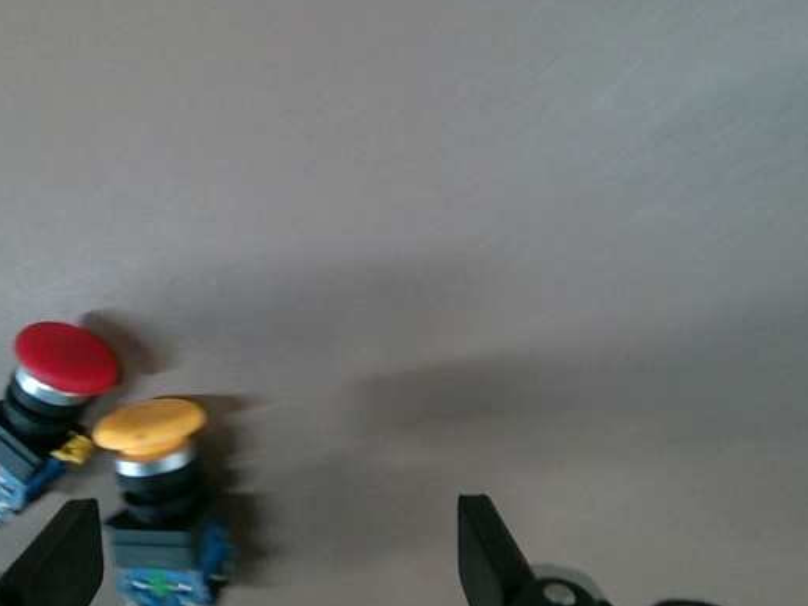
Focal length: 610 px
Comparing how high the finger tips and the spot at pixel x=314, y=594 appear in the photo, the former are higher.
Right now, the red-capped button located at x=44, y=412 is 4.2 inches from the gripper tips.
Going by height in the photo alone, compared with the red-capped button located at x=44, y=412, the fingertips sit lower.
